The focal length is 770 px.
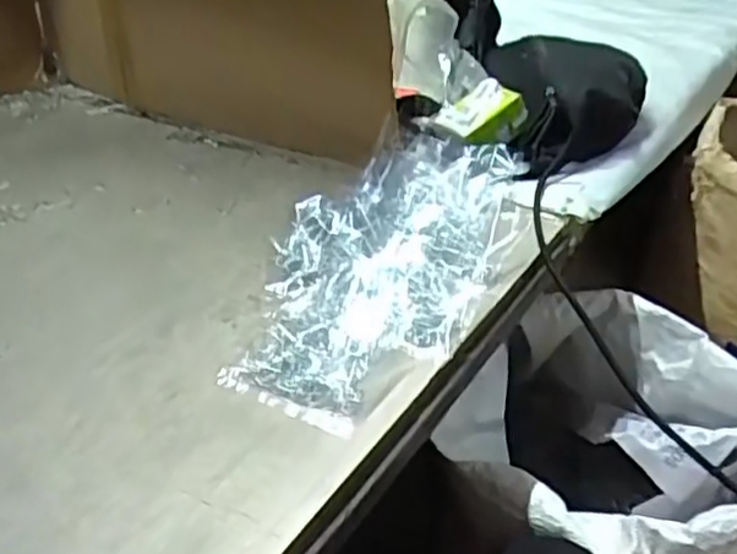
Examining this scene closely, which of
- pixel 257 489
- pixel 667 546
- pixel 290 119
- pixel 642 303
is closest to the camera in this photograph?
pixel 257 489

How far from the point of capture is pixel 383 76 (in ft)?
2.16

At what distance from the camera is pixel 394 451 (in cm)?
44.7

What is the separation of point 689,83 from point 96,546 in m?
0.87

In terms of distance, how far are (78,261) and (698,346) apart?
51.5cm

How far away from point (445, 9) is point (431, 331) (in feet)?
1.41

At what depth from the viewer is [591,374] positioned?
762 mm

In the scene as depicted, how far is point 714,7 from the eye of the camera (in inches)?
51.24

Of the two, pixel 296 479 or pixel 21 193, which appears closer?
pixel 296 479

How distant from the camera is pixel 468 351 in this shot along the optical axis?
0.52 meters

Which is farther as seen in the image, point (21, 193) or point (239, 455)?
point (21, 193)

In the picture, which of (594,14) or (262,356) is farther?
(594,14)

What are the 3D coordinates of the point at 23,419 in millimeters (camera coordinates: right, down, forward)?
(-209, 86, 468)

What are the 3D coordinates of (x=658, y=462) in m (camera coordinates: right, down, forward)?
(0.225, 0.144, 0.601)

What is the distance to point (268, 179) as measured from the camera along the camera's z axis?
728mm

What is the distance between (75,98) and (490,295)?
620mm

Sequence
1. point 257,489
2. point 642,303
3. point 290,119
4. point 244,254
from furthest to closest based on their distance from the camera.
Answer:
point 290,119 > point 642,303 > point 244,254 > point 257,489

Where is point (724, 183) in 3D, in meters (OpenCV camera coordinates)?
(0.380, -0.100, 0.826)

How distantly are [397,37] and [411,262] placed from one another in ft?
1.10

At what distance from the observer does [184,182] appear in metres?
0.74

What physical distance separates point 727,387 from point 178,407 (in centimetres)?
43.7

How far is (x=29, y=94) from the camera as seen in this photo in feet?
3.13

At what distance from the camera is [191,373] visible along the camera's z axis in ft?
1.60
